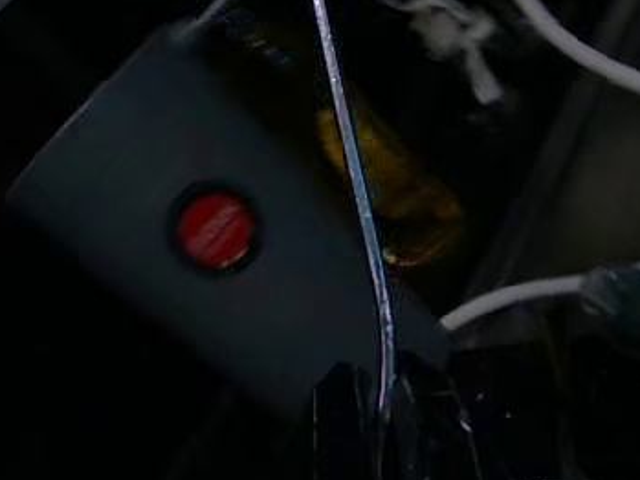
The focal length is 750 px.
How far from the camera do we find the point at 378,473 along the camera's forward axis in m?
0.084

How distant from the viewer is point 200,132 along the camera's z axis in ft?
1.139

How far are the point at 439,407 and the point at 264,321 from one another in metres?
0.281

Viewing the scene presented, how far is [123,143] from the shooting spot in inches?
13.11

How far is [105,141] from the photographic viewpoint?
13.02 inches

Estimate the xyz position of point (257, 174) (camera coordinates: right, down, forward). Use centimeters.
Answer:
(-2.9, -3.1, 35.9)

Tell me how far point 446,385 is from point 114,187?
0.882ft

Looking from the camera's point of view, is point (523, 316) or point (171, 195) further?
point (523, 316)

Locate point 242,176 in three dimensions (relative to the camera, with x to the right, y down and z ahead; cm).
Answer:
(-3.6, -2.9, 35.5)

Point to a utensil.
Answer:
(353, 149)

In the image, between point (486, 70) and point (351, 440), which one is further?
point (486, 70)

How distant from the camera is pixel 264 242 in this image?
1.176 ft

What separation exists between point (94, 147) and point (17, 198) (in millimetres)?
51

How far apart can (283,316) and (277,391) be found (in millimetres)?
45

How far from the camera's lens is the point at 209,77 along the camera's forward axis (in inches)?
14.08

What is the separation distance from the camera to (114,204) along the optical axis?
339 mm

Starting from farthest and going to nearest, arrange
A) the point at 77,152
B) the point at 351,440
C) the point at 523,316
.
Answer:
the point at 523,316
the point at 77,152
the point at 351,440

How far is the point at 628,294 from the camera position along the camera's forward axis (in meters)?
0.305
